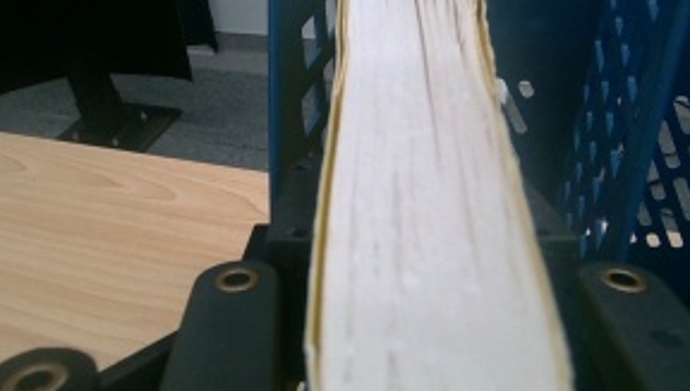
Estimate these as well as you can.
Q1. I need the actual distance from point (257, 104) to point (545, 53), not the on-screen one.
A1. 1525 mm

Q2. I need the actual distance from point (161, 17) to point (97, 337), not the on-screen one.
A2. 1198 mm

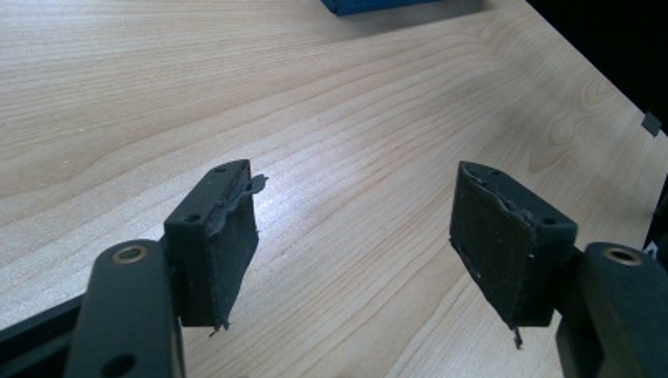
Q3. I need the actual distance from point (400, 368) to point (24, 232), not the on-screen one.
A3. 151 mm

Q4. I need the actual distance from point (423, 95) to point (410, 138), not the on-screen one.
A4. 50 mm

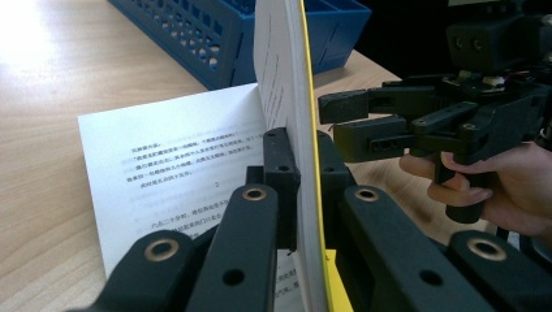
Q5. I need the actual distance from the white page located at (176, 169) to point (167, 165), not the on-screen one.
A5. 7 mm

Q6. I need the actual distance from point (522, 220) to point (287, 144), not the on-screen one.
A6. 217 mm

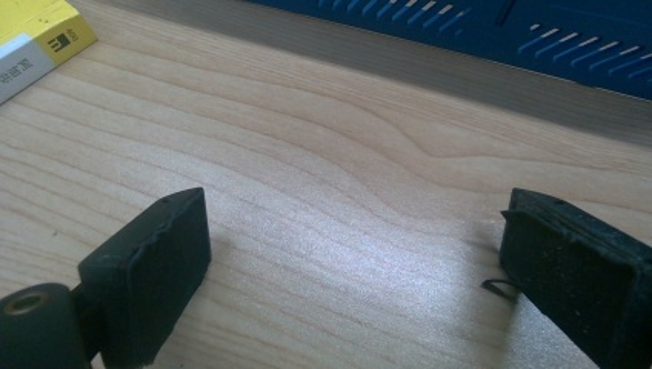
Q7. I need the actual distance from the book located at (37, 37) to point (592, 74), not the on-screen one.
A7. 210 mm

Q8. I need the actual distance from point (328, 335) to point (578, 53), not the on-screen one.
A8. 130 mm

